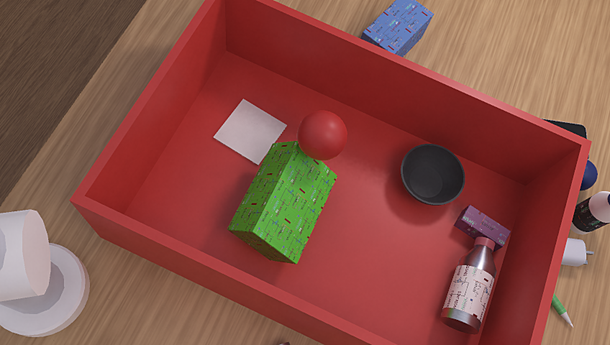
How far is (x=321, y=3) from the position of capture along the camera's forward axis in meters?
1.05

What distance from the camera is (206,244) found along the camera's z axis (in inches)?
33.22

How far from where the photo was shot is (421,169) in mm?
930

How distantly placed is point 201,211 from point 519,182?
539 millimetres

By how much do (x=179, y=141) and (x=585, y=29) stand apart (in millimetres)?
826

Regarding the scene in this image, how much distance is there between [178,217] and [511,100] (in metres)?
0.63

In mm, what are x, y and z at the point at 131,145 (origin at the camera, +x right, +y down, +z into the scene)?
(-238, -37, 752)

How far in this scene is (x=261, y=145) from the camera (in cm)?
91.3

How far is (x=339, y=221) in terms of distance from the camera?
0.88 m

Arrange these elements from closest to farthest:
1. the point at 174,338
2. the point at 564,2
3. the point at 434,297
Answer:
1. the point at 174,338
2. the point at 434,297
3. the point at 564,2

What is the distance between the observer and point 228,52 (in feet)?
3.21

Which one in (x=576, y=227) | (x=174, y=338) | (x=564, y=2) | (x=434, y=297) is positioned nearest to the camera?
(x=174, y=338)

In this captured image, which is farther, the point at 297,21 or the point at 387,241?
the point at 387,241

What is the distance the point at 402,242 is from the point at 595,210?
303 millimetres

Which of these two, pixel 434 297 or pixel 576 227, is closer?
pixel 434 297

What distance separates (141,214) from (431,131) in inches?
19.33

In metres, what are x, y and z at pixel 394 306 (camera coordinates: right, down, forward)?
(0.137, 0.205, 0.841)

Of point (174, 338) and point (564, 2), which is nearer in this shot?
point (174, 338)

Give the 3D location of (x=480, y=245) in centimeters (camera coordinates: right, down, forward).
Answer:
(27.2, 11.3, 85.4)

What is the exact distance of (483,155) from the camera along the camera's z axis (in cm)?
92.2

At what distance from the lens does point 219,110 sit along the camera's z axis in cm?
93.3

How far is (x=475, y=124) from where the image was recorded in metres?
0.86

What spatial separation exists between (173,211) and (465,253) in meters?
0.47
